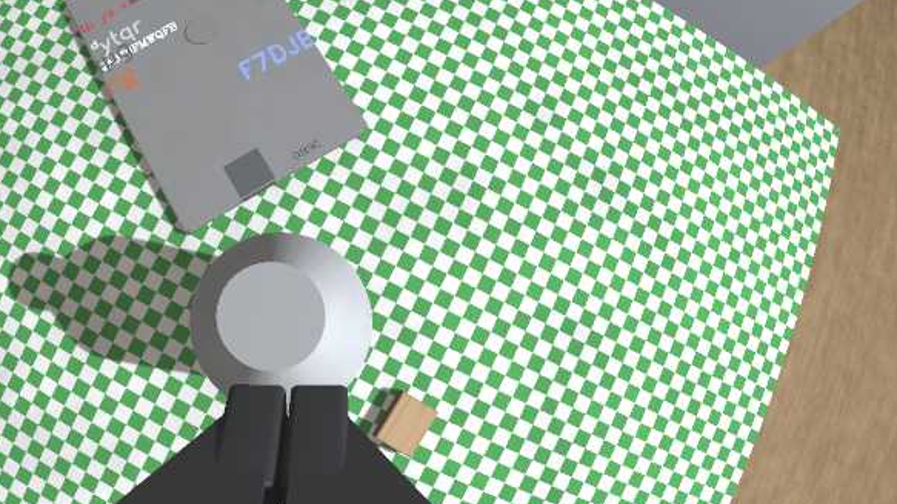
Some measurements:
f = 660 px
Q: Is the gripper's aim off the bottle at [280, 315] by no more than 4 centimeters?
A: Yes
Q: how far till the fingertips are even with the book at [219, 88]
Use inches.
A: About 12.0 inches along the axis.
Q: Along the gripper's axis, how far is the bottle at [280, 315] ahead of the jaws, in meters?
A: About 0.066 meters, forward only.
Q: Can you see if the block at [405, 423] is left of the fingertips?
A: No
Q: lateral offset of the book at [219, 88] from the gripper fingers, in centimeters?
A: About 6.7 centimeters to the left, I think.
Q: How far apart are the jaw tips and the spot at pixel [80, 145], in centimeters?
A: Around 33.4 centimeters to the spot at pixel [80, 145].
